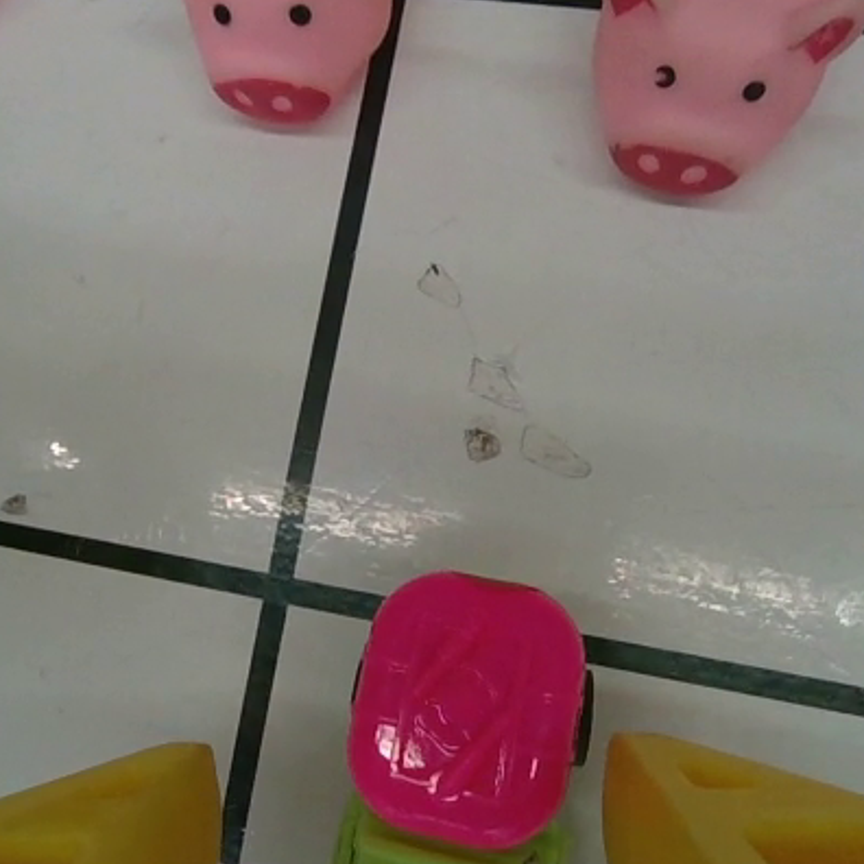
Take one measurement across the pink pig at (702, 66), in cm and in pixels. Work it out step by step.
Actual size: about 3.0 cm
Edges: (594, 66), (828, 66)
Apparent size = 828 - 594 = 234 px
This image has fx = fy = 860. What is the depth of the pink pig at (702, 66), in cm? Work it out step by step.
Distance from the camera = focal length * actual size / apparent size = 860 * 3.0 / 234 = 11.0 cm
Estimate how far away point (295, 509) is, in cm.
13.2
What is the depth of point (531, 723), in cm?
9.2
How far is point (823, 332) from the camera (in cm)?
12.5
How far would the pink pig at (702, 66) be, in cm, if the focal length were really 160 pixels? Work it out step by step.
Distance from the camera = focal length * actual size / apparent size = 160 * 3.0 / 234 = 2.1 cm
